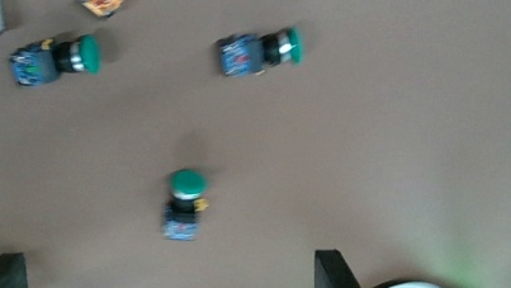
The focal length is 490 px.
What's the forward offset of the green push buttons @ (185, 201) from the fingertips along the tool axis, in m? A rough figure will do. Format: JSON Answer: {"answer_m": 0.36}
